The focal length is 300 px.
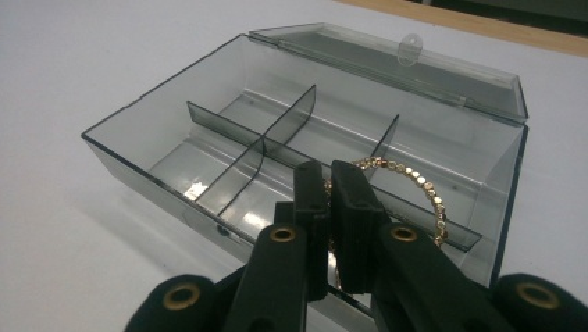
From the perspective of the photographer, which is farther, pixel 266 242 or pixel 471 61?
pixel 471 61

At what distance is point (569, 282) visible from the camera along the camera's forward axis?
144 mm

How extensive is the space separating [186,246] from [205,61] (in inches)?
4.50

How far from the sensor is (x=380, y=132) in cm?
20.1

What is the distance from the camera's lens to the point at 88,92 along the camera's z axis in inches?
9.55

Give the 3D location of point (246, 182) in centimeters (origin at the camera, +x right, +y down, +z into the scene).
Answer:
(-2.8, 1.0, 17.8)

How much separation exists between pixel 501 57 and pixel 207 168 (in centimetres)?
28.3

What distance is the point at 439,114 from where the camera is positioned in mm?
173

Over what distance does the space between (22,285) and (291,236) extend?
0.15 meters

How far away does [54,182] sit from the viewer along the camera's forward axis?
18.2cm

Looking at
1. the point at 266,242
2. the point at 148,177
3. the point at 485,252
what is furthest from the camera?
the point at 148,177

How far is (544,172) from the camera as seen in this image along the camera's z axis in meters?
0.19

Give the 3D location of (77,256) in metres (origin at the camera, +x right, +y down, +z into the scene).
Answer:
(-0.110, 0.046, 0.152)

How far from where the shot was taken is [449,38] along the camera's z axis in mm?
307

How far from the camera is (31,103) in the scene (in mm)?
233

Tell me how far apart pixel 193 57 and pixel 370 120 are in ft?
0.58

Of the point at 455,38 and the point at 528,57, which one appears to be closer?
the point at 528,57

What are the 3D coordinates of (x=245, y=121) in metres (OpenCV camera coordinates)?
(-0.035, -0.032, 0.218)

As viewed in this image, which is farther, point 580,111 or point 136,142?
point 580,111

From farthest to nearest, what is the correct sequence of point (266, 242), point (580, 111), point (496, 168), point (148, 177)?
point (580, 111) > point (496, 168) > point (148, 177) > point (266, 242)

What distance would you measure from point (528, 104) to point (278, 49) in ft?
0.65

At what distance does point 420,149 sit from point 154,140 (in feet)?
0.54

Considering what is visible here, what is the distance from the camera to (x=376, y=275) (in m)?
0.07
